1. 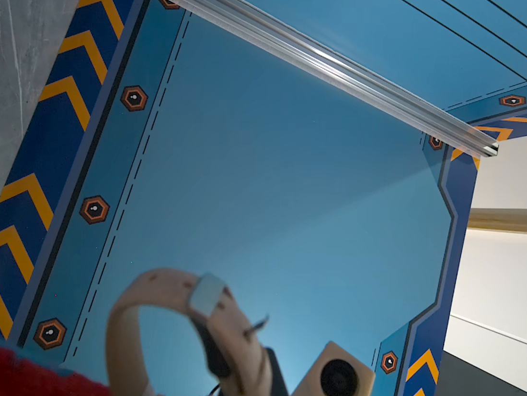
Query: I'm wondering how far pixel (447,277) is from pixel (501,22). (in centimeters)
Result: 54.1 cm.
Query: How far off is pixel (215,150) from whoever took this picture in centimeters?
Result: 61.8 cm.
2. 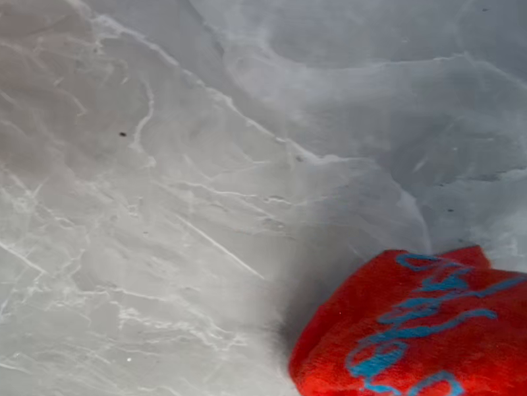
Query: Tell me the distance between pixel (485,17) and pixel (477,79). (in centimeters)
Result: 4.3 cm.
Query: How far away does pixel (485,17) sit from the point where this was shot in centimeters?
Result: 35.5 cm.
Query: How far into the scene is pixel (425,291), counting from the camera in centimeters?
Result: 23.6 cm.
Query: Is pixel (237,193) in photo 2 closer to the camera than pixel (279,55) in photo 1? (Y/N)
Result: Y.
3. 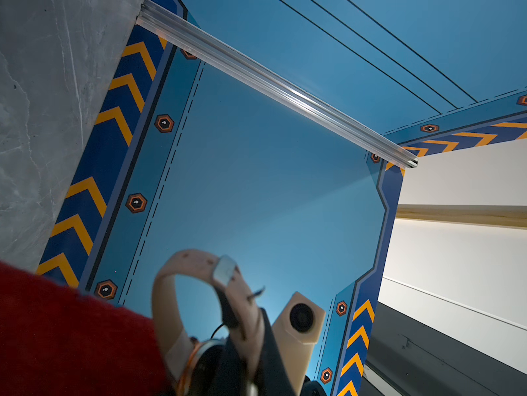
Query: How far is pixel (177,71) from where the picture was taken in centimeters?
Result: 55.8 cm.
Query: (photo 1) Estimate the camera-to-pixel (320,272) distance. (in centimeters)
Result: 68.8 cm.
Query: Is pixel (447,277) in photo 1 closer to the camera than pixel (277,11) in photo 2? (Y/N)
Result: N.
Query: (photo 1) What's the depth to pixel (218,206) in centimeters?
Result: 61.9 cm.
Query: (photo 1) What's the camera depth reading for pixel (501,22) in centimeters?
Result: 48.8 cm.
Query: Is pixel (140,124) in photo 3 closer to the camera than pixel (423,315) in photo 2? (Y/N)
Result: N.
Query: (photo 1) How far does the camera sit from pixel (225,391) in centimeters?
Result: 7.5 cm.
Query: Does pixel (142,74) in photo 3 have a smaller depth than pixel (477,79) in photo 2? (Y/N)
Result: N.
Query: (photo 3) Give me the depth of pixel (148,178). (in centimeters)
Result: 52.9 cm.
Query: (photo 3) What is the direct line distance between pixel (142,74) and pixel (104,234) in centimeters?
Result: 37.2 cm.
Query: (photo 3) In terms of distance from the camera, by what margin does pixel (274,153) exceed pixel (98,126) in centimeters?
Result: 16.7 cm.
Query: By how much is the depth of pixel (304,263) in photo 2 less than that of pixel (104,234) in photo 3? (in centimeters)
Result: 21.6 cm.
